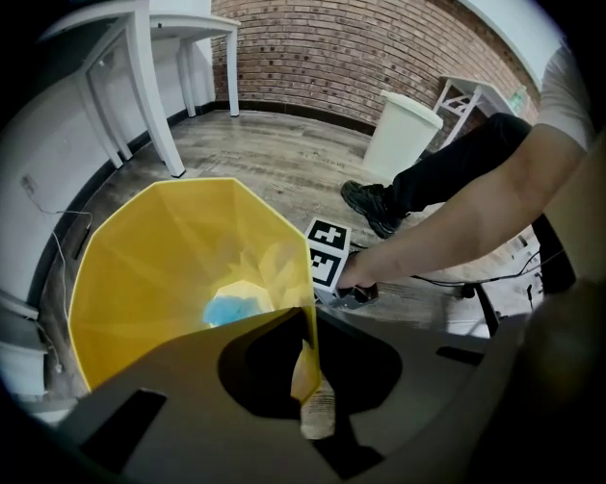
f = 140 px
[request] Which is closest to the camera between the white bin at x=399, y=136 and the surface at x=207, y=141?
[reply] the white bin at x=399, y=136
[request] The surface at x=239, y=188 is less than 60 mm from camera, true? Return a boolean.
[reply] false
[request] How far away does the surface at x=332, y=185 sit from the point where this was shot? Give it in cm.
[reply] 59.4 cm
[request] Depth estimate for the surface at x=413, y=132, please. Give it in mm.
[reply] 474 mm
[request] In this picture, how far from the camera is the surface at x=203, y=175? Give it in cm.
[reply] 52.5 cm
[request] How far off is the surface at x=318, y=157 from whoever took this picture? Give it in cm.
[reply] 69.9 cm
